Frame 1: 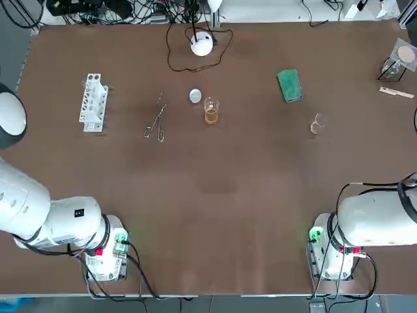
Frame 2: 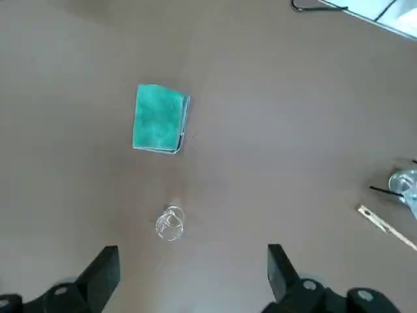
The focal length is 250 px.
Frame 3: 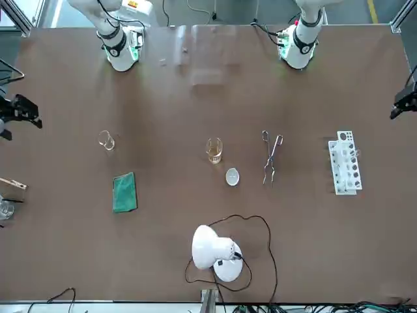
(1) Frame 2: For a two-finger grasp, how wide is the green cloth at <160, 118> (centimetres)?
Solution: About 12.0 centimetres.
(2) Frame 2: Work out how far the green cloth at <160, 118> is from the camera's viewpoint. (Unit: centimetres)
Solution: About 57.4 centimetres.
